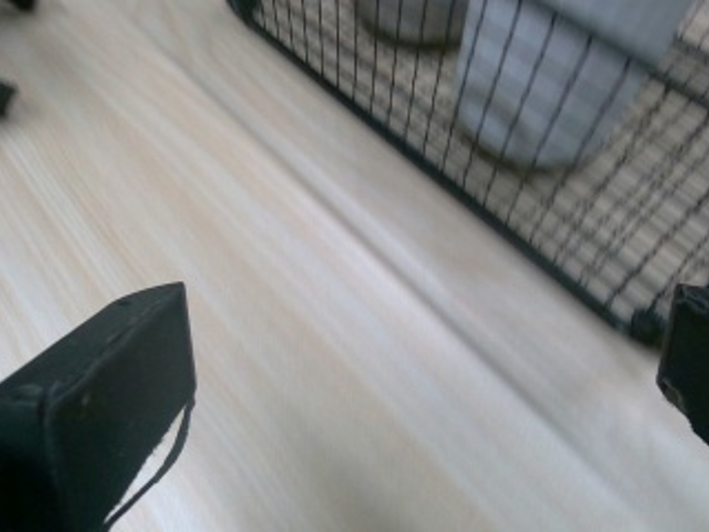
From the lens, pixel (499, 484) is about 0.166 m away.
From the lens, pixel (240, 65) is about 0.284 m away.
In the depth comparison of pixel (360, 351) and pixel (643, 205), the closer one is pixel (360, 351).
Straight-line distance, pixel (499, 484) to pixel (360, 351): 0.070 m.
